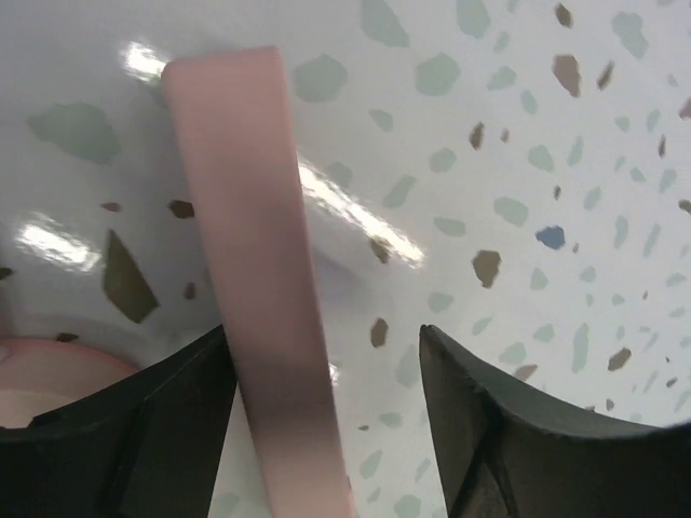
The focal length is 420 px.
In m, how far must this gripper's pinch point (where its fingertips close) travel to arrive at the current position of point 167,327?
0.057

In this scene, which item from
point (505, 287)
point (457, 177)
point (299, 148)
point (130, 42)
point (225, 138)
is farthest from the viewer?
point (505, 287)

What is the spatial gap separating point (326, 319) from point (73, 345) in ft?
0.290

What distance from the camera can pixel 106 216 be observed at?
0.131 metres

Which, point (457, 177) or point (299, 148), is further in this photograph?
point (457, 177)

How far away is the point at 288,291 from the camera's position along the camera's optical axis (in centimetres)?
11.4

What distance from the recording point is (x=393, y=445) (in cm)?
20.7

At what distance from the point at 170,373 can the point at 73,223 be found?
0.217ft

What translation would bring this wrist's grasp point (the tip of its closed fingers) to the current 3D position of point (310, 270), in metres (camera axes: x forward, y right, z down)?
(-0.034, -0.003, -0.022)

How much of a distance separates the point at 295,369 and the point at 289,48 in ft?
0.334

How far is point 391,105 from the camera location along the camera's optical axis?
154 millimetres

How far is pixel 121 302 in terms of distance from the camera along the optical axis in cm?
14.1

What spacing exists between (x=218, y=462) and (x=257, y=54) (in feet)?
0.363

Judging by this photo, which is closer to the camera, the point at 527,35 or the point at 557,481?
the point at 557,481

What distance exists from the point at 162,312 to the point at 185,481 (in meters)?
0.066

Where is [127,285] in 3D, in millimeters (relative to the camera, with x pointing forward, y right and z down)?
(140, -75, 8)

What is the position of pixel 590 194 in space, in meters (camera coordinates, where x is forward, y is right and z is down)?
(0.204, 0.116, -0.033)

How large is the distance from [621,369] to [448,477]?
20.7 cm

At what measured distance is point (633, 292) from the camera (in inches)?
9.41

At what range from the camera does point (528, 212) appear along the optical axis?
0.632 feet

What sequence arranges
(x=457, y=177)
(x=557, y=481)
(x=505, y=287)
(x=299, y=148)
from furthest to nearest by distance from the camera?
(x=505, y=287), (x=457, y=177), (x=299, y=148), (x=557, y=481)

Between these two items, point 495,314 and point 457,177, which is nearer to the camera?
point 457,177

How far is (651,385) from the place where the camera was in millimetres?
276

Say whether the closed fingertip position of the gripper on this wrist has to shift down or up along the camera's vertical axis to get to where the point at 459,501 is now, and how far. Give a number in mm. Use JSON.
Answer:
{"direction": "down", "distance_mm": 32}

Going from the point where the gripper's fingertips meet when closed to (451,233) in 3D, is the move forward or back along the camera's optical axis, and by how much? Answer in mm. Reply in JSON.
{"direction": "forward", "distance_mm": 32}

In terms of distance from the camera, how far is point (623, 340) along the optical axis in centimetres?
25.0

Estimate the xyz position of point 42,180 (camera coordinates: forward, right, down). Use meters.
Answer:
(0.122, -0.091, -0.024)
